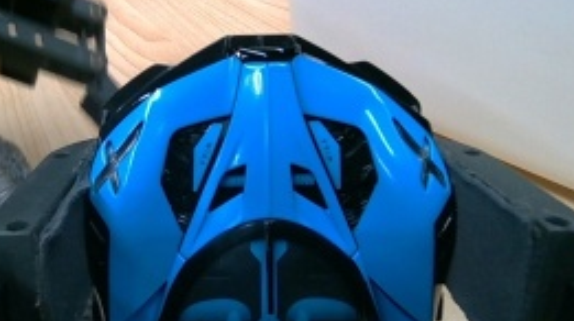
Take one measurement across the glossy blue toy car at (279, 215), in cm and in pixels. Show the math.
Actual size ≈ 5.8 cm
Endpoints: (91, 217), (453, 214)
Size in the image = √((453 - 91)² + (217 - 214)²) = 362 px
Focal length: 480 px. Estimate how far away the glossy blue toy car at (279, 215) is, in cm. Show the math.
Distance = focal length · actual size / size in the image = 480 · 5.8 / 362 = 7.7 cm
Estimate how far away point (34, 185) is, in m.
0.077
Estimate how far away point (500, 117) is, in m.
0.209
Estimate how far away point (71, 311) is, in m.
0.074
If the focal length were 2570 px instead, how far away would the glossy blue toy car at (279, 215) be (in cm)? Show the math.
Distance = focal length · actual size / size in the image = 2570 · 5.8 / 362 = 41.2 cm
